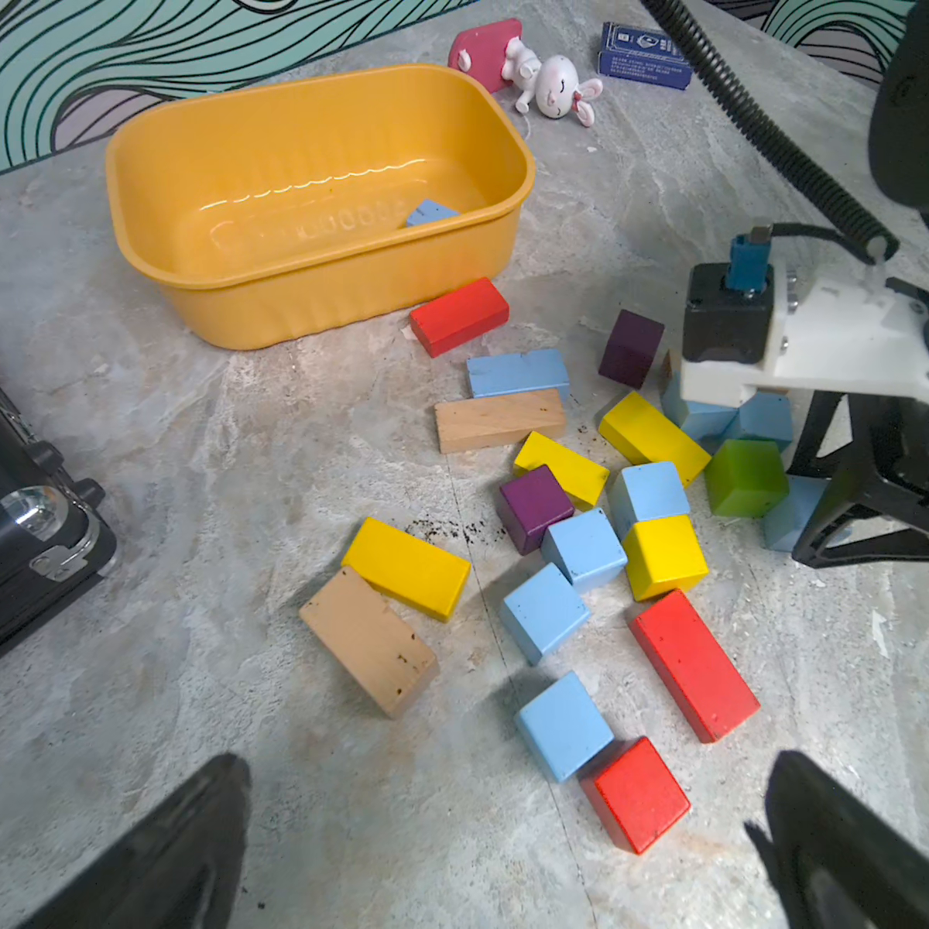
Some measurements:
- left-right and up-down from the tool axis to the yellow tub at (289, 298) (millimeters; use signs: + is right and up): (-125, 36)
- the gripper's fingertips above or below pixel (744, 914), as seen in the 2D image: above
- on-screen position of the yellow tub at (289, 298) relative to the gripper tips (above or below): above
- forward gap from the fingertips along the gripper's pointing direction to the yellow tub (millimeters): 248
